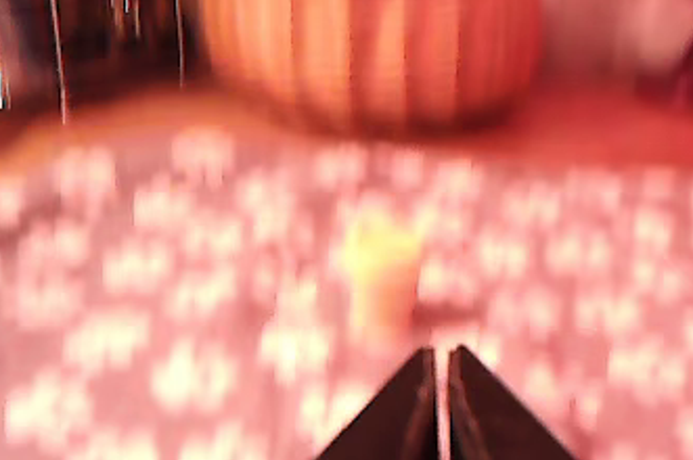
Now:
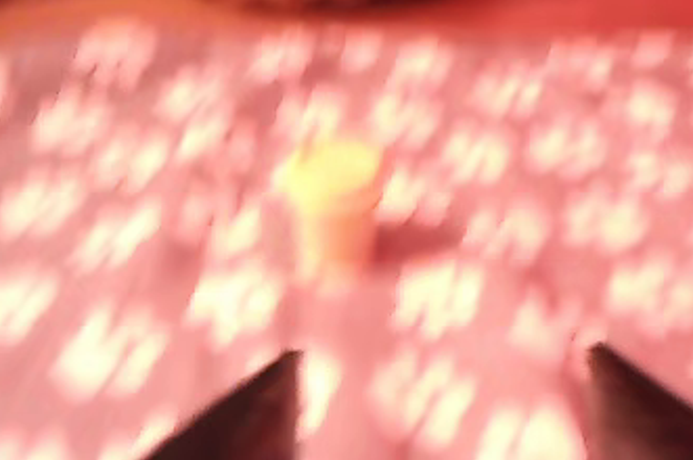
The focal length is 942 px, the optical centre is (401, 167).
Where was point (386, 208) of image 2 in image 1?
[425, 289]
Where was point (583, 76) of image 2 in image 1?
[596, 200]
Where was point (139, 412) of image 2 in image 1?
[214, 423]
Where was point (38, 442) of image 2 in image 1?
[131, 438]
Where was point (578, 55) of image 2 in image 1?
[592, 183]
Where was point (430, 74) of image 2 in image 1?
[464, 189]
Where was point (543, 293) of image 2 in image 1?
[552, 362]
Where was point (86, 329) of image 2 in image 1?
[174, 360]
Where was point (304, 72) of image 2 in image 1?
[359, 181]
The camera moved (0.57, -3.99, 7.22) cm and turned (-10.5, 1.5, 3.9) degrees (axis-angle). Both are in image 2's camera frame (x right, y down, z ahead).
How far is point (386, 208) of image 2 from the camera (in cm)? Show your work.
Match in image 1: (425, 289)
Lens distortion: small
Corrected for the turn = (425, 289) rotated by (10.5, -1.5, -3.9) degrees = (403, 115)
Shift in y = 115 - 208 = -93 px
Pixels from centre = 115 - 167 = -52 px
Depth = (focal length * move down - pixels from centre * move ahead) / shift = (942 * (-3.99) - (-52) * 7.22) / (-93) = (-3758.58 - (-375.44)) / (-93) = -3383.14 / (-93) = 36.4 cm
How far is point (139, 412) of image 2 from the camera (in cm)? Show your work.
Match in image 1: (214, 423)
Lens distortion: small
Corrected for the turn = (214, 423) rotated by (10.5, -1.5, -3.9) degrees = (206, 258)
Shift in y = 258 - 412 = -154 px
Pixels from centre = 258 - 167 = 91 px
Depth = (focal length * move down - pixels from centre * move ahead) / shift = (942 * (-3.99) - 91 * 7.22) / (-154) = (-3758.58 - 657.02) / (-154) = -4415.6 / (-154) = 28.7 cm
